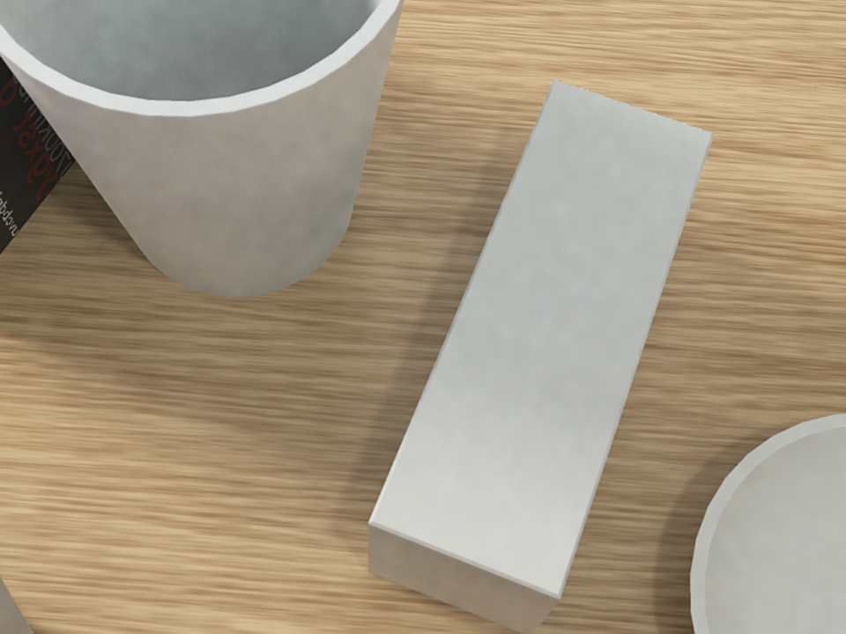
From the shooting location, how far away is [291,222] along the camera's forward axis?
24.4 centimetres

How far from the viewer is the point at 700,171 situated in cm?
25.1

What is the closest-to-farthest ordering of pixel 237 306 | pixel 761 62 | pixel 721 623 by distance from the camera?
pixel 721 623, pixel 237 306, pixel 761 62

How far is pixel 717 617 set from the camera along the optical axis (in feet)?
0.782

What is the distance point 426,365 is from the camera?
0.899ft

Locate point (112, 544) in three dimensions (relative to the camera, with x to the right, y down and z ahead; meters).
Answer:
(-0.069, 0.051, 0.252)

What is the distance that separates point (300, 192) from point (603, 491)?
9.9cm

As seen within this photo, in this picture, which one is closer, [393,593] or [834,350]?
[393,593]

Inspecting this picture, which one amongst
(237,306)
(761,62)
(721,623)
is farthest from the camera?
(761,62)

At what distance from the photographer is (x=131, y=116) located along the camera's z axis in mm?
190

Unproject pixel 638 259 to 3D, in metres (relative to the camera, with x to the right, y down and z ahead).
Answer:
(0.046, -0.012, 0.240)

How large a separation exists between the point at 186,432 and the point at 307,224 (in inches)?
2.28

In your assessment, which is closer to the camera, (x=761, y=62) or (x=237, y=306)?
(x=237, y=306)

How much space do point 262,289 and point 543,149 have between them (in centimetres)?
7.7

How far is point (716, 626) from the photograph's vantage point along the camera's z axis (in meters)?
0.236

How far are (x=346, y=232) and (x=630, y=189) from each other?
0.253 feet

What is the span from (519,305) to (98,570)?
0.361ft

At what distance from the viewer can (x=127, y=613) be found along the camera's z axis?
246 millimetres

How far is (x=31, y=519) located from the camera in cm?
25.4

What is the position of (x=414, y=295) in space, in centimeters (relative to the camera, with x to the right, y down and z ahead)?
(-0.2, -0.5, 28.2)

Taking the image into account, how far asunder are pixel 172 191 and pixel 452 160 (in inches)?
3.92

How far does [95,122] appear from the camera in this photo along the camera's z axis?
0.197 meters
